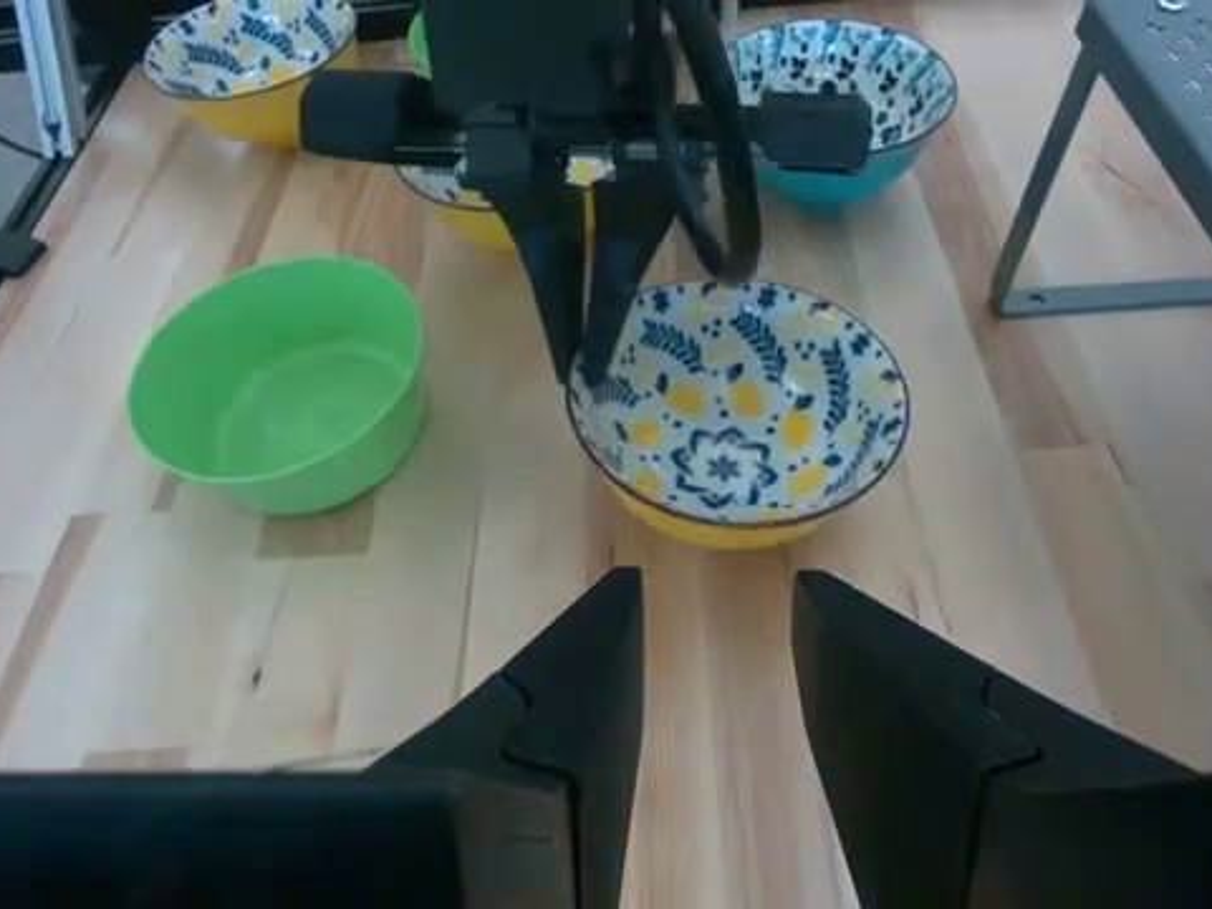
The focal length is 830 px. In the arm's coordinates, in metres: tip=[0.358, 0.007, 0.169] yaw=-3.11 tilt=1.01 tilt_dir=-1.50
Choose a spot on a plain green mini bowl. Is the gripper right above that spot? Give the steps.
Plain green mini bowl: at (284, 380)
Going straight down, the gripper lands at: (710, 879)
Offset right in the picture ≈ -0.187 m
Offset up in the picture ≈ 0.208 m
Picture right, in the arm's axes = (cos(yaw), sin(yaw)) = (cos(-3.11), sin(-3.11)) = (-1.000, -0.032)
Picture up, in the arm's axes = (-sin(yaw), cos(yaw)) = (0.032, -1.000)
Move = offset right * picture right + offset up * picture up = -0.187 * (-1.000, -0.032) + 0.208 * (0.032, -1.000) = (0.194, -0.202) m
Goal = tip + move = (0.358, 0.007) + (0.194, -0.202) = (0.552, -0.195) m
Distance to move = sqrt(0.194^2 + (-0.202)^2) = 0.280 m
Lined up (within 0.02 m)? 0.280 >= 0.02, so no
